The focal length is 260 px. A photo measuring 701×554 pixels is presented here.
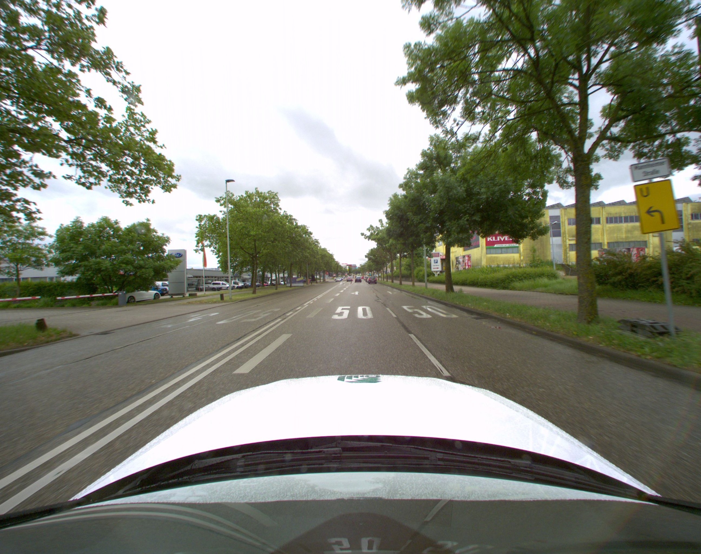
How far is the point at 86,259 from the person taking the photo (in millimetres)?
18513

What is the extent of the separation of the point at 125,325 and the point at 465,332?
527 inches

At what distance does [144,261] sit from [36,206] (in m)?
12.4

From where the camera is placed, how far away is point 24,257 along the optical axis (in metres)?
17.9

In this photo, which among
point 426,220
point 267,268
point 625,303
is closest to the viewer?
point 625,303

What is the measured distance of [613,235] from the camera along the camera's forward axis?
45275 mm

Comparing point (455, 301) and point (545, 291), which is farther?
point (545, 291)

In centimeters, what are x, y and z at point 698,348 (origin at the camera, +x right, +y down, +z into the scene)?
(529, 111, 405)

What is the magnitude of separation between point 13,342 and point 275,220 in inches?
825

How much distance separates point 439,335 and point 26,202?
13641 millimetres

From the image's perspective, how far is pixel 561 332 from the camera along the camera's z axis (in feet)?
20.3

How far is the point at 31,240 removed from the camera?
18.8m

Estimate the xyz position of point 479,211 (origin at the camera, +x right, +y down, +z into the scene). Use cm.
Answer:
(633, -319, 1334)

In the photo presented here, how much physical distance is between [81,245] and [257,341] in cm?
2239

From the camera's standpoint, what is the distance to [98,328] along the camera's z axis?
10399 millimetres

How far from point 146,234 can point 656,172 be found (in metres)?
28.0

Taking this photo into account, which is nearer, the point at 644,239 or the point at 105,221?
the point at 105,221

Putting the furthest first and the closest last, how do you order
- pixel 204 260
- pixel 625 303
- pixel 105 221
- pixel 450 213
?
pixel 204 260 → pixel 105 221 → pixel 450 213 → pixel 625 303

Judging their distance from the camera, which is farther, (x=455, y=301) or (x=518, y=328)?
(x=455, y=301)

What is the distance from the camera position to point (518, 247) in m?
45.5

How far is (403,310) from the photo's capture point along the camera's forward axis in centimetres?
1186

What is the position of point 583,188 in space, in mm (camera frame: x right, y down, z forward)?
(5533, -2082, 6365)

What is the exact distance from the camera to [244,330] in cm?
780
